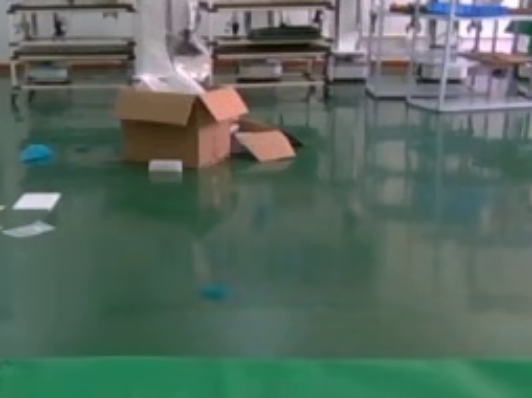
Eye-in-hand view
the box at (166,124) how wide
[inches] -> 14.0 inches.
